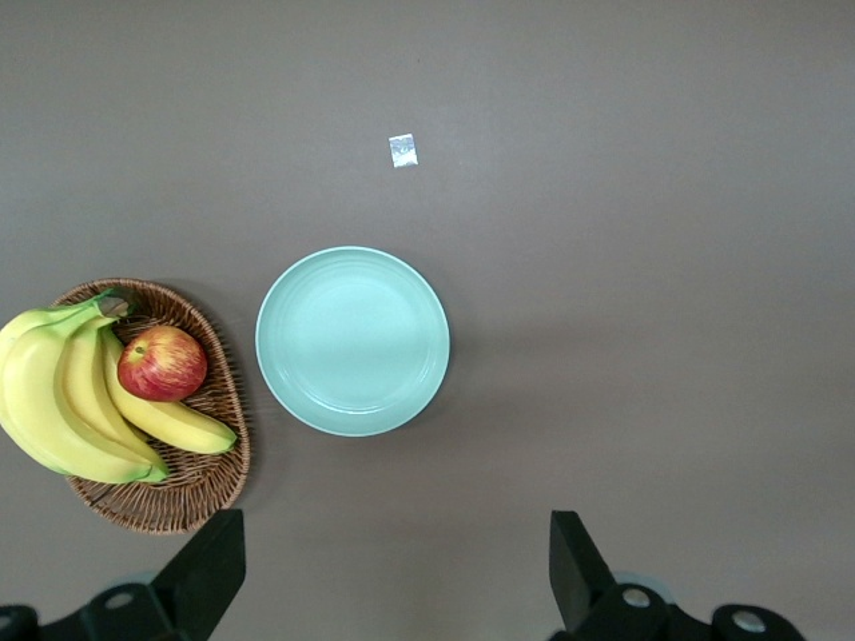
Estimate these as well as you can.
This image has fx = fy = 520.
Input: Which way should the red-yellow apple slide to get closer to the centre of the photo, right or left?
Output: Right
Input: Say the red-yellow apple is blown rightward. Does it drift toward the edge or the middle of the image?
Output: The middle
